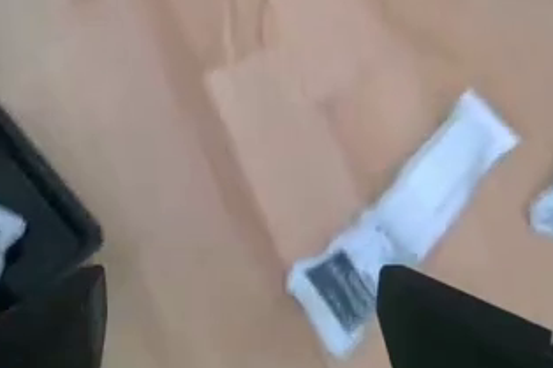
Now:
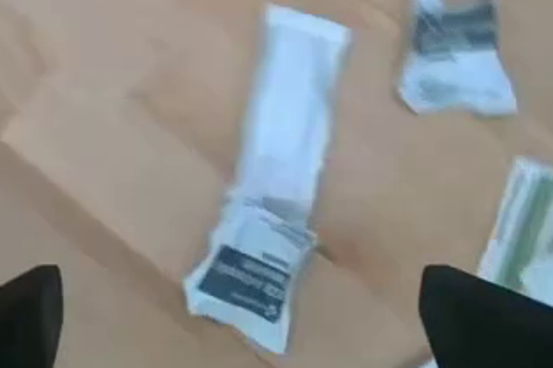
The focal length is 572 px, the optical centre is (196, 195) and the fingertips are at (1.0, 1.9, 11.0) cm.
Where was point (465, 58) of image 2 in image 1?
out of view
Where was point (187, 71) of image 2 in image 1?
[376, 105]
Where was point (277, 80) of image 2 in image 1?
[442, 147]
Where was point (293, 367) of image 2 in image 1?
out of view
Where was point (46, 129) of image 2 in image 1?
[243, 94]
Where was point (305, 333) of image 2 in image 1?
[366, 354]
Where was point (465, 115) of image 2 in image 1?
out of view
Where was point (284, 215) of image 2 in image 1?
[397, 252]
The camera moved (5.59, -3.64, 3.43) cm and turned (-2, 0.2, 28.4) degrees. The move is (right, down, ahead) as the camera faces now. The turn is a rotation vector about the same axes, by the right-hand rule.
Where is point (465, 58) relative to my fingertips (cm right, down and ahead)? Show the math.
Same point in image 1: out of view, so can't triangulate
Depth ≈ 22.7 cm
Right of the camera = (x - centre x) · depth / focal length = (465 - 196) · 22.7 / 572 = 10.7 cm
Down from the camera = (y - centre y) · depth / focal length = (58 - 195) · 22.7 / 572 = -5.4 cm
Offset = (right, down, depth) - fingertips = (10.7, -5.4, 22.7) - (1.0, 1.9, 11.0) = (9.7, -7.3, 11.7) cm
Between the fingers? no
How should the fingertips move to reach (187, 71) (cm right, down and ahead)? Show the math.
Same point in image 1: (376, 105)
Lens distortion: small
With the camera's turn undone = (376, 105) rotated by (2, -0.2, -28.4) degrees = (306, 10)
Shift in x = 306 - 187 = 119 px
Pixels from centre = 306 - 196 = 110 px
Depth = (focal length · move right - pixels from centre · move ahead) / shift = (572 · 5.59 - 110 · 3.43) / 119 = (3197.48 - 377.3) / 119 = 2820.18 / 119 = 23.7 cm
Right of the camera = (x - centre x) · depth / focal length = (187 - 196) · 23.7 / 572 = -0.4 cm
Down from the camera = (y - centre y) · depth / focal length = (71 - 195) · 23.7 / 572 = -5.1 cm
Offset = (right, down, depth) - fingertips = (-0.4, -5.1, 23.7) - (1.0, 1.9, 11.0) = (-1.4, -7.0, 12.7) cm
Between the fingers? no
